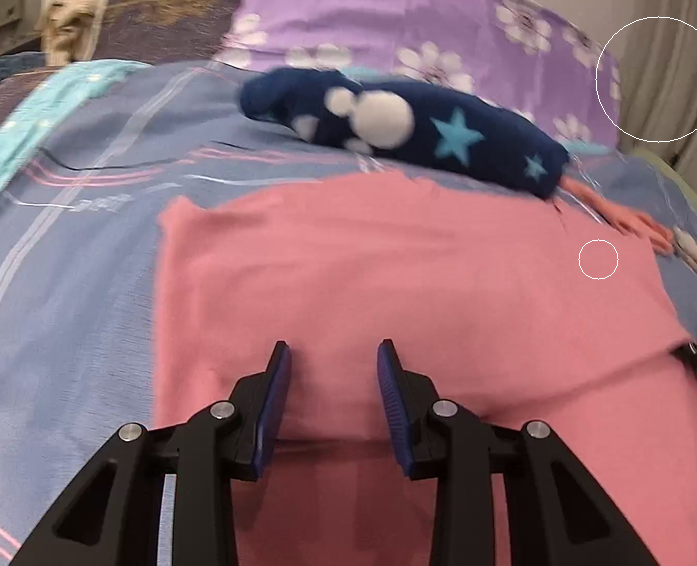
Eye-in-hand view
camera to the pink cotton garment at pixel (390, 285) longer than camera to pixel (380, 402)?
yes
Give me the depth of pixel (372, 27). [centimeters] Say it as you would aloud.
sixty-six centimetres
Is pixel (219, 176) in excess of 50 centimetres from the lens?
no
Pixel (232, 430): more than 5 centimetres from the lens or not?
yes
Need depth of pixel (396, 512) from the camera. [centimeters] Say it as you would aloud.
nine centimetres
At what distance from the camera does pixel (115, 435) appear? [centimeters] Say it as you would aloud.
six centimetres
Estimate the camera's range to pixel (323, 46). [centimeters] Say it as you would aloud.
sixty-six centimetres
